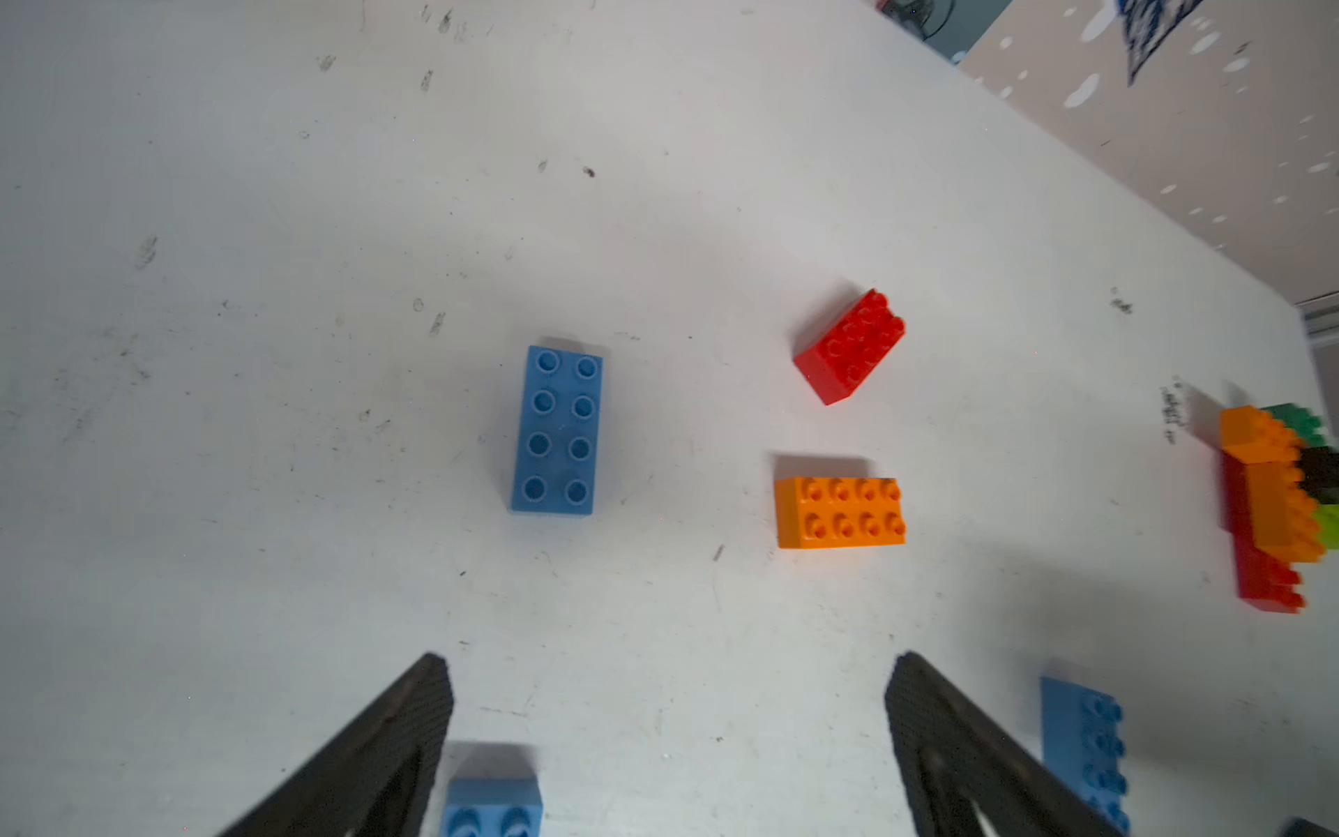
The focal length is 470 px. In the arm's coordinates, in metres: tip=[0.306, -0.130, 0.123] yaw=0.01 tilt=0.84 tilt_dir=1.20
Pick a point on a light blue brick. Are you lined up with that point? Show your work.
Light blue brick: pixel (490, 806)
Spot straight below the gripper: (563, 618)
Offset right in the image ≈ -0.024 m
Offset up in the image ≈ -0.051 m
Image right, in the arm's axes = (cos(yaw), sin(yaw)) = (cos(0.01), sin(0.01)) = (1.000, 0.010)
Image up, in the arm's axes = (-sin(yaw), cos(yaw)) = (-0.010, 1.000)
Move = offset right · image right + offset up · image up = -0.024 · (1.000, 0.010) + (-0.051) · (-0.010, 1.000) = (-0.023, -0.051) m
New position = tip + move = (0.306, -0.130) + (-0.023, -0.051) = (0.283, -0.181) m
Length of the move = √((-0.023)² + (-0.051)²) = 0.056 m
Lined up (within 0.02 m)? 0.056 ≥ 0.02, so no
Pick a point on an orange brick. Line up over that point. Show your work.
Orange brick: pixel (830, 513)
Spot straight below the gripper: (563, 618)
Offset right in the image ≈ 0.119 m
Offset up in the image ≈ 0.042 m
Image right, in the arm's axes = (cos(yaw), sin(yaw)) = (cos(0.01), sin(0.01)) = (1.000, 0.010)
Image up, in the arm's axes = (-sin(yaw), cos(yaw)) = (-0.010, 1.000)
Move = offset right · image right + offset up · image up = 0.119 · (1.000, 0.010) + 0.042 · (-0.010, 1.000) = (0.119, 0.043) m
New position = tip + move = (0.306, -0.130) + (0.119, 0.043) = (0.425, -0.087) m
Length of the move = √(0.119² + 0.043²) = 0.127 m
Already lined up (within 0.02 m)? 0.127 ≥ 0.02, so no
